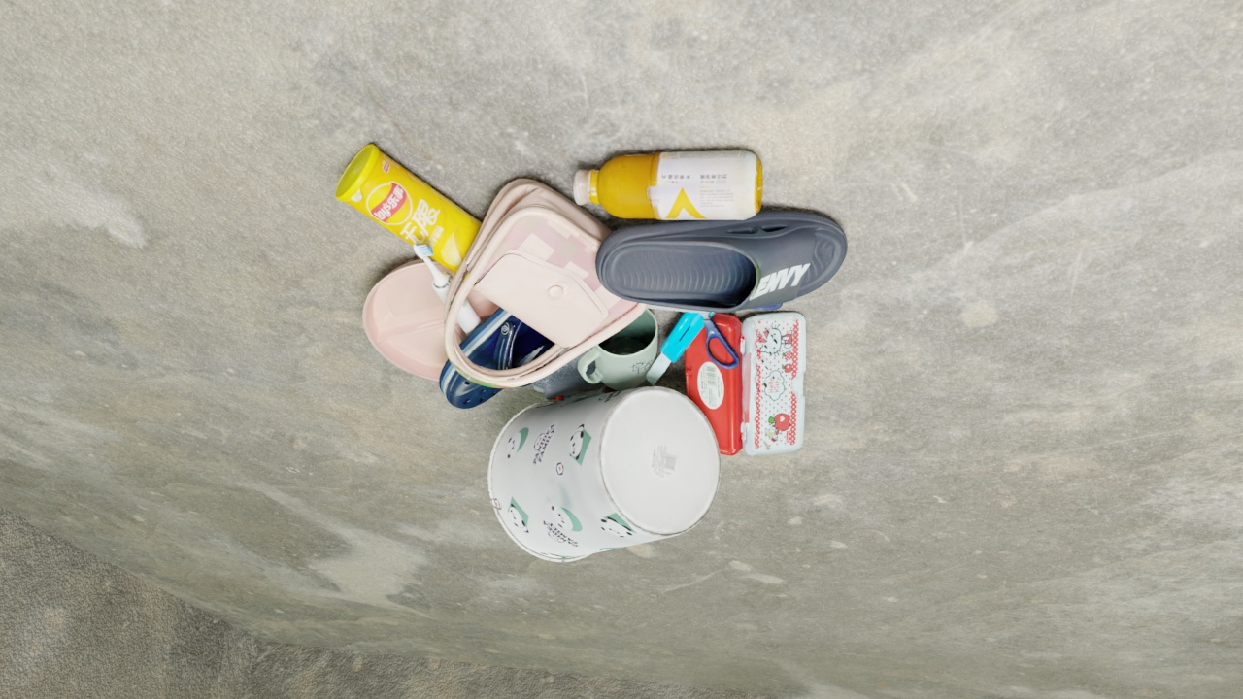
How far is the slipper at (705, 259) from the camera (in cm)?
92.8
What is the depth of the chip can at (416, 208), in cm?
101.6
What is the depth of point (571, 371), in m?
1.24
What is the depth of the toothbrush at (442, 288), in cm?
105.7
